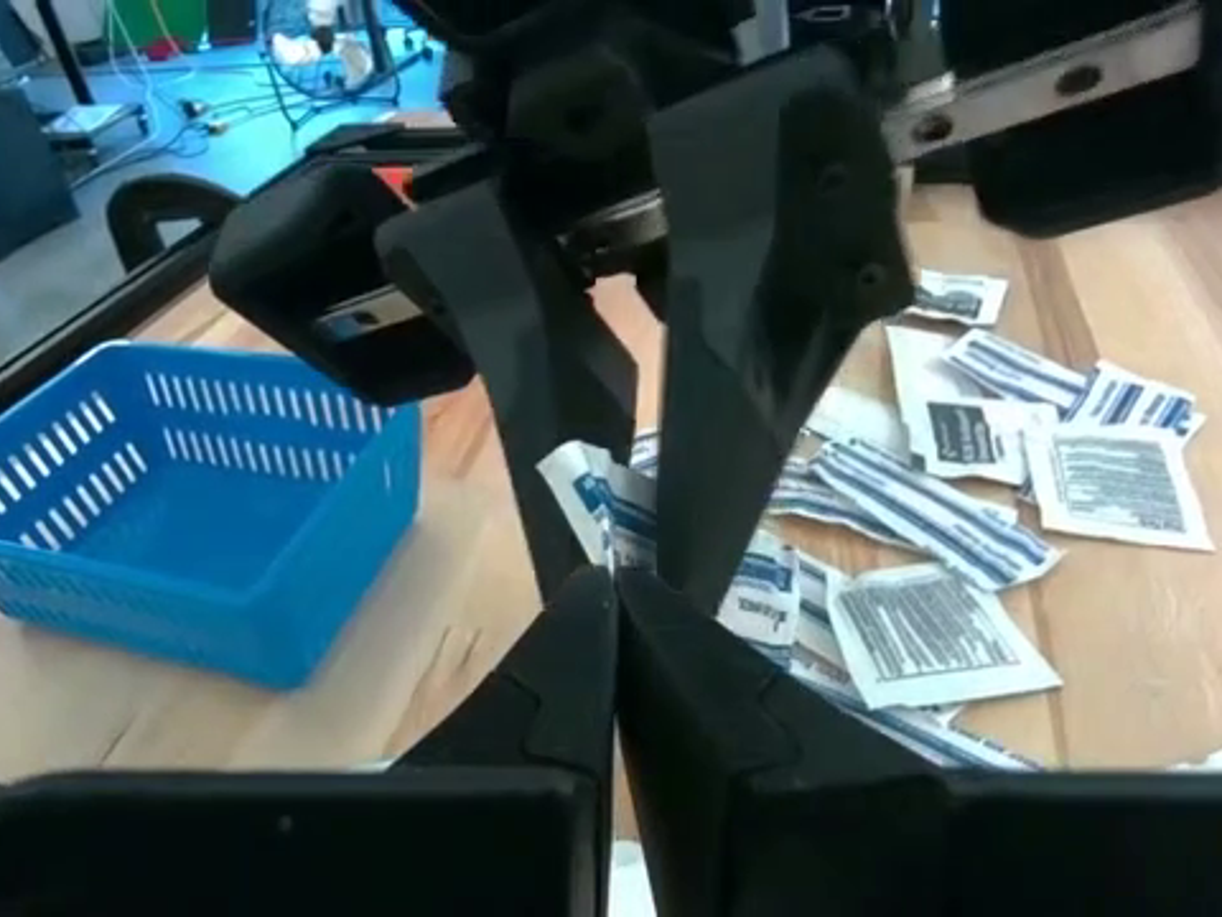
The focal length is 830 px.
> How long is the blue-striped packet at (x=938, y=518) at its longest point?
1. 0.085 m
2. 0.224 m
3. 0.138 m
1
